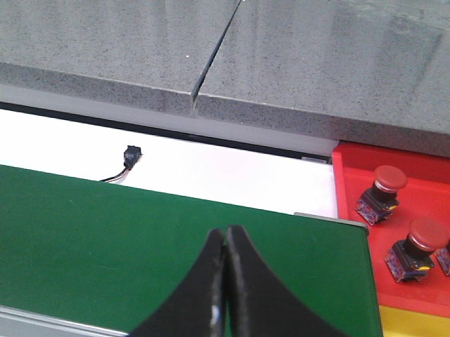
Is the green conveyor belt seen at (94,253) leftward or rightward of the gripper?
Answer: left
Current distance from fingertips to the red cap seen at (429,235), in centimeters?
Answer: about 31.7 centimeters
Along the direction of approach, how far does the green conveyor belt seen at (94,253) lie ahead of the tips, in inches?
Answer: about 6.8 inches
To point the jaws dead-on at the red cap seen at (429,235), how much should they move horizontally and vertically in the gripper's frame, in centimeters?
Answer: 20.4 centimeters right, then 12.4 centimeters down
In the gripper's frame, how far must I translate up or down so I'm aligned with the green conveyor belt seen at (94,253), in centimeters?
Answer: 12.2 centimeters down
